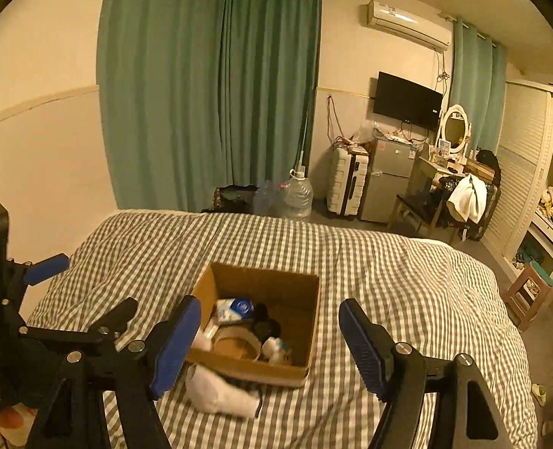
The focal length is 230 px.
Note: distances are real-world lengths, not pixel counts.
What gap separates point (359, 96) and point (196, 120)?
150.5 centimetres

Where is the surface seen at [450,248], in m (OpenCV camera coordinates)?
(0.654, 0.079, 0.695)

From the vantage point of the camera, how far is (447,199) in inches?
47.39

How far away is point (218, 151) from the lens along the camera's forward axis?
2226 mm

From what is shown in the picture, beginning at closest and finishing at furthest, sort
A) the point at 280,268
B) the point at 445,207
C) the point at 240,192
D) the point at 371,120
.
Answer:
the point at 280,268
the point at 445,207
the point at 371,120
the point at 240,192

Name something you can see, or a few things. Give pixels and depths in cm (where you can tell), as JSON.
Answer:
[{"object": "blue tissue pack", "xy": [235, 308], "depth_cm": 44.6}, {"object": "checked bedspread", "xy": [404, 287], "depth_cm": 47.2}, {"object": "tape ring", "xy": [236, 345]}, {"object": "open cardboard box", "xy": [310, 325]}, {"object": "white duck toy", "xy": [274, 350], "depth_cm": 35.8}, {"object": "water jug", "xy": [298, 193]}]

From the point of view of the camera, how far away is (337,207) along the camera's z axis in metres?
2.120

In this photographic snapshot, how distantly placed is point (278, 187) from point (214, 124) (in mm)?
869

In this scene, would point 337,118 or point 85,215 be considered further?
point 337,118

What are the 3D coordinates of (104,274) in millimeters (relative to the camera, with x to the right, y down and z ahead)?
(-451, 125, 484)

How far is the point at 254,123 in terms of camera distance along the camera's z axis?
7.325 ft

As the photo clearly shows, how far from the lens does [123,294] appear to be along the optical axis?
419mm

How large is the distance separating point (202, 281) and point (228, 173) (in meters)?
2.164

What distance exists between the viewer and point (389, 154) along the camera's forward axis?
1813mm

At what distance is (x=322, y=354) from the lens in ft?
1.263

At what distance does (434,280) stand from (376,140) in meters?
1.606

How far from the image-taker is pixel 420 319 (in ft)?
1.232

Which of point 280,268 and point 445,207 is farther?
point 445,207
